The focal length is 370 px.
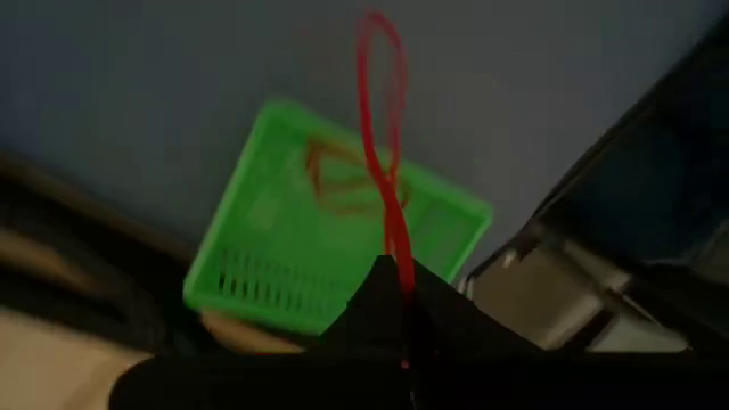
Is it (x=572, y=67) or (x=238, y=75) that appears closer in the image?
(x=238, y=75)

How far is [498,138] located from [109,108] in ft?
0.827

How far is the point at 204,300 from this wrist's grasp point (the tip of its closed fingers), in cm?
13.6

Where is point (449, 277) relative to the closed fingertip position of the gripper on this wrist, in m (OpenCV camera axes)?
(0.044, 0.026, 0.132)

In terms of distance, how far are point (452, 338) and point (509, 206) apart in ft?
0.912

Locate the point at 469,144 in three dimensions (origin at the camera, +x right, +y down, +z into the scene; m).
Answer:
(0.076, -0.048, 0.274)

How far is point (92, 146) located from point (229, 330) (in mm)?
160

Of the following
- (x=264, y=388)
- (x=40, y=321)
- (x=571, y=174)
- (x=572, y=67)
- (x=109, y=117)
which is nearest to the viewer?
(x=264, y=388)

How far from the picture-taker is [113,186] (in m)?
0.218

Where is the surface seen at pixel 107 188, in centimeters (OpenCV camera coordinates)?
(-15.4, -1.2, 21.8)

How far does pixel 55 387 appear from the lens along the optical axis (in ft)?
0.910

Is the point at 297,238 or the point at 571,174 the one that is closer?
the point at 297,238

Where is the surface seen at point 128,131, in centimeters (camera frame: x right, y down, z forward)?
(-13.5, -4.3, 20.6)

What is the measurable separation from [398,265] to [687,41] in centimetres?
33.9

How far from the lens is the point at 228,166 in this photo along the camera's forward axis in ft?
0.759

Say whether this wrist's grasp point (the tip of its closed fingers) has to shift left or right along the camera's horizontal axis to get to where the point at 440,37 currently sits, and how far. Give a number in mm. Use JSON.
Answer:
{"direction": "right", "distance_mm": 36}

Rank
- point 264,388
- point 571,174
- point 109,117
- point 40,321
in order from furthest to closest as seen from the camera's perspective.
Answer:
point 571,174 > point 40,321 > point 109,117 > point 264,388

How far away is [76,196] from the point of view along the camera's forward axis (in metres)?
0.215

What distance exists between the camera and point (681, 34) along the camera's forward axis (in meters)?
0.280

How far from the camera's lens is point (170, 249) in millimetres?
245

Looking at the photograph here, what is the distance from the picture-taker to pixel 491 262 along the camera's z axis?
1.072ft

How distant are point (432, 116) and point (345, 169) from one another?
0.070 metres

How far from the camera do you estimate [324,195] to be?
253 mm

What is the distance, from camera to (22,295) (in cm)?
21.4

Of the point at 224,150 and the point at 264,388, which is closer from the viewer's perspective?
the point at 264,388

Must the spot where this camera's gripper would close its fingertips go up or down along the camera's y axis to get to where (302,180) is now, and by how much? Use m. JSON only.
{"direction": "up", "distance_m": 0.037}

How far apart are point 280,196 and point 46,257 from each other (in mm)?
139
